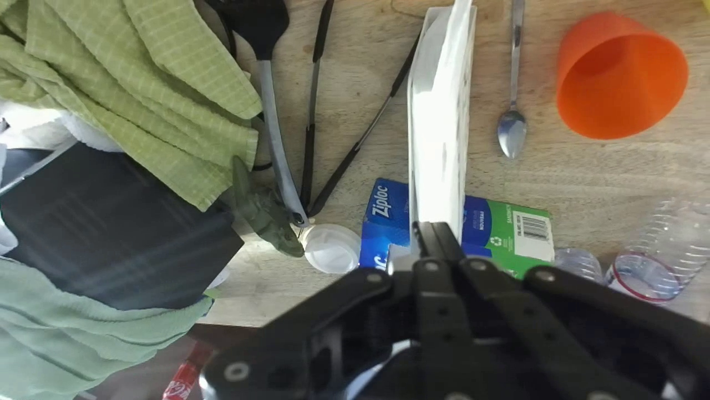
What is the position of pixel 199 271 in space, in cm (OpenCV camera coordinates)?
(-19.8, 8.6, 50.8)

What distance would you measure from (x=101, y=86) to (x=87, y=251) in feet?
0.536

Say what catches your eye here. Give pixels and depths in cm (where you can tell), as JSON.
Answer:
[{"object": "bright tissue", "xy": [437, 183], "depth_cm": 25.1}, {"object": "clear bottle", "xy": [660, 256]}, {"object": "green cloth", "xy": [160, 95], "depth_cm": 40.6}, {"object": "Ziploc box", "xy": [508, 234], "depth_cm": 42.6}, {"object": "spoon", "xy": [511, 131], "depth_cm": 39.2}]

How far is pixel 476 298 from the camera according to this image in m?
0.112

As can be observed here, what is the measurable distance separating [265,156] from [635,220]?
16.61 inches

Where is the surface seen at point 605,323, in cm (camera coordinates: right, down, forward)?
(6.3, 3.1, 10.4)

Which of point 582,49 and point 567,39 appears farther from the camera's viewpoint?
point 567,39

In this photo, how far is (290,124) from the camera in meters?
0.463

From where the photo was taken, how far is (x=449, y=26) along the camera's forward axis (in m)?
0.284

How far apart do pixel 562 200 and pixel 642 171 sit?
0.077 m

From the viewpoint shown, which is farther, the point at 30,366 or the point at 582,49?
the point at 30,366

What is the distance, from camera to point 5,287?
0.391m

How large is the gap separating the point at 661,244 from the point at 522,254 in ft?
0.529

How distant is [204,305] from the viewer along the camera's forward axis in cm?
46.5

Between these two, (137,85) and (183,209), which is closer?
(137,85)

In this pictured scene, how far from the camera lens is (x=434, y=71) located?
0.235 metres

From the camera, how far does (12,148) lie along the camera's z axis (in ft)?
1.590

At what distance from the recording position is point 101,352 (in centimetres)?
43.0
